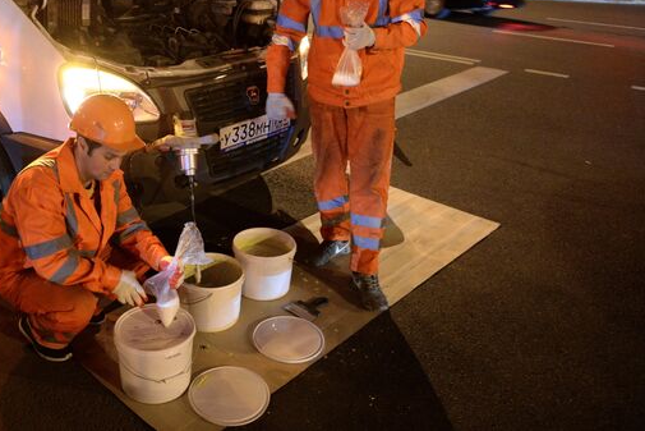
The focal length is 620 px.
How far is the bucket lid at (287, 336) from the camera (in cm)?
292.4
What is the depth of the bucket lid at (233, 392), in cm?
256.8
